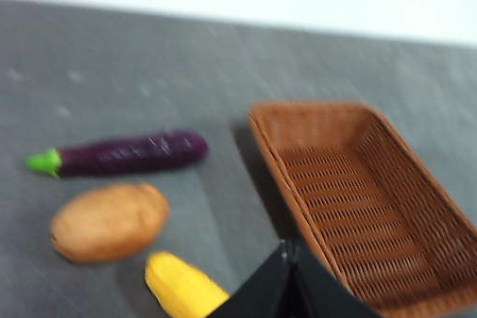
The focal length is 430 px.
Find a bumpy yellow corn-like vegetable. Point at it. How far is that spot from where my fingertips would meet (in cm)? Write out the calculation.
Where the fingertips would meet: pixel (291, 255), depth ~ 13.3 cm
Bumpy yellow corn-like vegetable: pixel (182, 290), depth ~ 33.5 cm
Forward = object depth - fingertip depth = 33.5 - 13.3 = 20.2 cm
Right of the fingertips ~ -8.5 cm
Down from the fingertips ~ 6.8 cm
Straight-line distance = sqrt(forward**2 + right**2 + down**2) = sqrt(20.2**2 + (-8.5)**2 + 6.8**2) = 22.9 cm
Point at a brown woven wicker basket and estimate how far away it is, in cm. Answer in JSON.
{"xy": [379, 210], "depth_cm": 52.5}
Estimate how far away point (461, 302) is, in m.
0.381
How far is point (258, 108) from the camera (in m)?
0.501
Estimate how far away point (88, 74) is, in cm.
54.1
